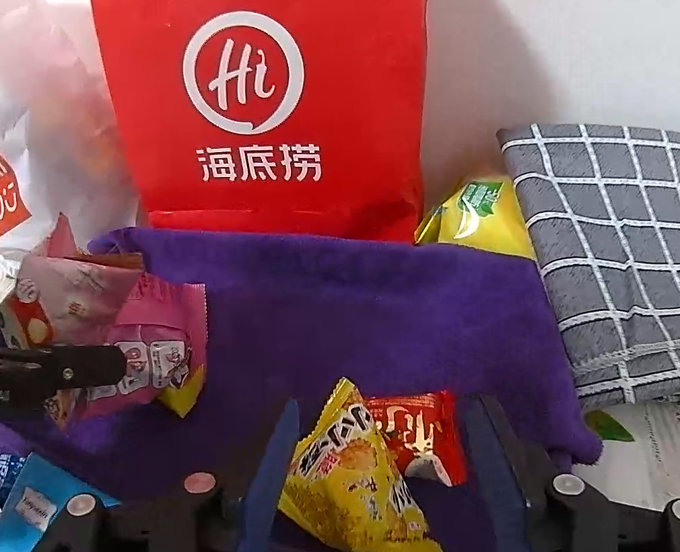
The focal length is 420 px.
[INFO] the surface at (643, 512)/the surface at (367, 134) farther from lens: The surface at (367, 134).
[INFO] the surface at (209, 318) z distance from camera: 0.287 m.
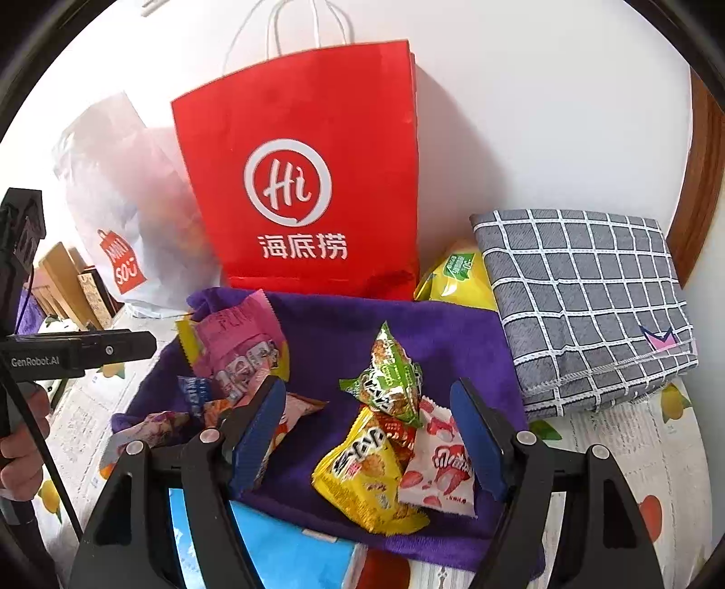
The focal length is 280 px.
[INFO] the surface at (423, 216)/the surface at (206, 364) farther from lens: The surface at (423, 216).
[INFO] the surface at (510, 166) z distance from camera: 0.272 m.
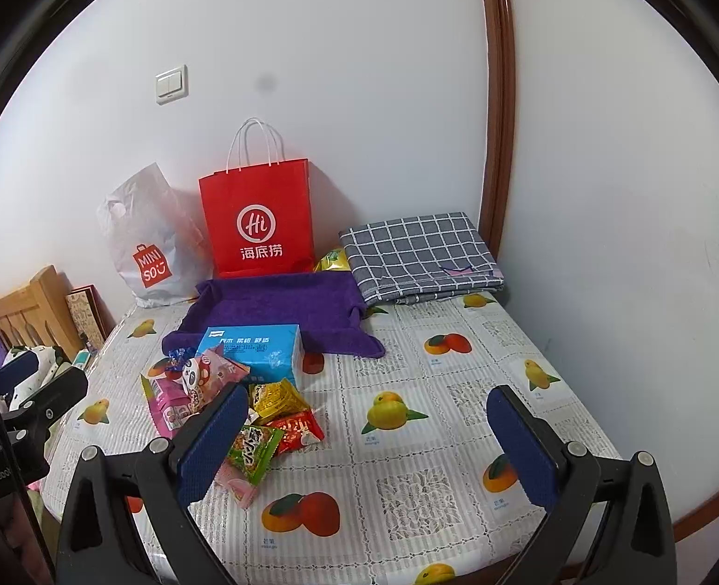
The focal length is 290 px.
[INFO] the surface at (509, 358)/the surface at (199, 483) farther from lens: The surface at (509, 358).
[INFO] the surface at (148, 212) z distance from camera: 0.455 m.
